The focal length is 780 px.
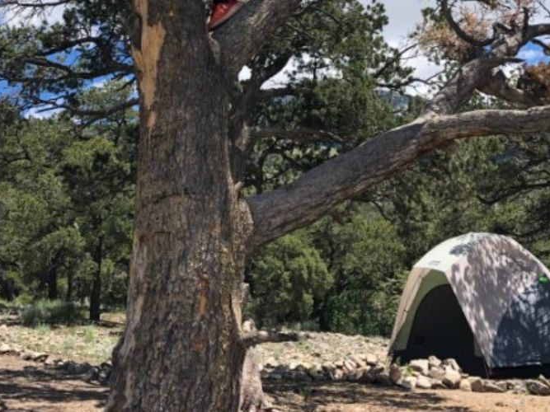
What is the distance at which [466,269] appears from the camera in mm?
11814

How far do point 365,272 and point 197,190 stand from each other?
70.8ft

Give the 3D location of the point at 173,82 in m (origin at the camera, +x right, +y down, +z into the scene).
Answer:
(-0.57, -0.69, 4.34)

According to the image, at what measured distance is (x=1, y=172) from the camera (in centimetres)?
2562

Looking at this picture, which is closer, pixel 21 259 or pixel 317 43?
pixel 317 43

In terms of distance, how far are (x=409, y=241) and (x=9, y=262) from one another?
1378 centimetres

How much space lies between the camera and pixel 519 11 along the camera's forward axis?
27.0 feet

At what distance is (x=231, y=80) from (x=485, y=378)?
7857 millimetres

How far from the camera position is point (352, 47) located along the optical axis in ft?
31.9

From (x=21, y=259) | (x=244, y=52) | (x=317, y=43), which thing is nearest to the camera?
(x=244, y=52)

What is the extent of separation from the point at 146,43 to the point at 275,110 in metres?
6.22

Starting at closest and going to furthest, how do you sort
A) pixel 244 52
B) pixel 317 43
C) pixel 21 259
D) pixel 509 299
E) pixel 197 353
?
pixel 197 353 → pixel 244 52 → pixel 317 43 → pixel 509 299 → pixel 21 259

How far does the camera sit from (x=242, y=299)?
440cm

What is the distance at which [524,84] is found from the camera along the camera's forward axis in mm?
8520

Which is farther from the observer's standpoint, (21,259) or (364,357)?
(21,259)

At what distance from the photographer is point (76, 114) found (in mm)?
9951

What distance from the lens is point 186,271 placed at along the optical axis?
410cm

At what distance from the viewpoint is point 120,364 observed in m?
4.13

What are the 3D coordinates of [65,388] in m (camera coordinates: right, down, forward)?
(-2.33, 2.03, 8.52)

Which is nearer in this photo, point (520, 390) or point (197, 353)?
point (197, 353)

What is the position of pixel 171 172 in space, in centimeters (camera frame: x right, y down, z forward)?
(-57, -18, 423)

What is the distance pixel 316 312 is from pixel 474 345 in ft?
46.0

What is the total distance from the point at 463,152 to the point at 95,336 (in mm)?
8627
